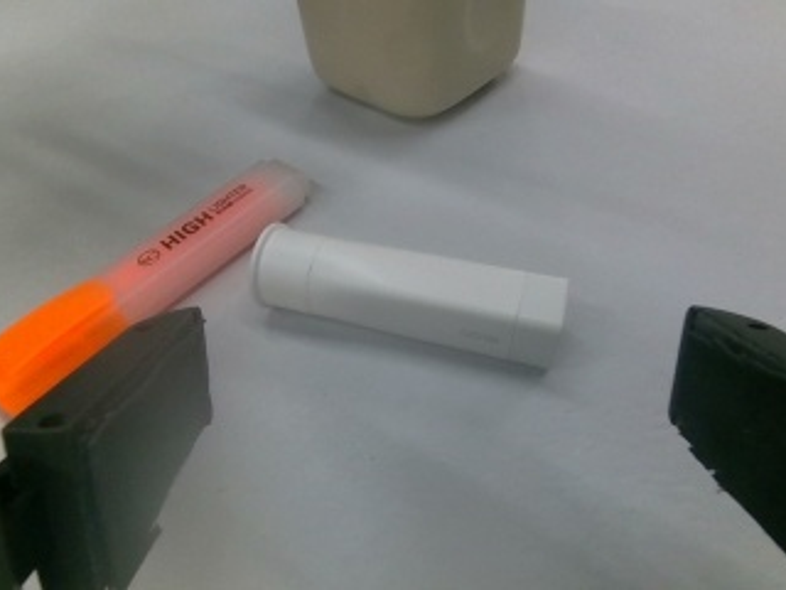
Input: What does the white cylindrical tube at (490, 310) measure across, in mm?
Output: 23 millimeters.
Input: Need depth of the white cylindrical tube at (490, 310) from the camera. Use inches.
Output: 5.5 inches.
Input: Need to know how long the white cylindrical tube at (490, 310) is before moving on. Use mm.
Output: 87 millimeters.
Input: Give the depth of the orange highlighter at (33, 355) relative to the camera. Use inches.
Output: 5.9 inches.
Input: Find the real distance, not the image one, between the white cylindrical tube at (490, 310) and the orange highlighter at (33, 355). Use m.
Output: 0.127 meters.
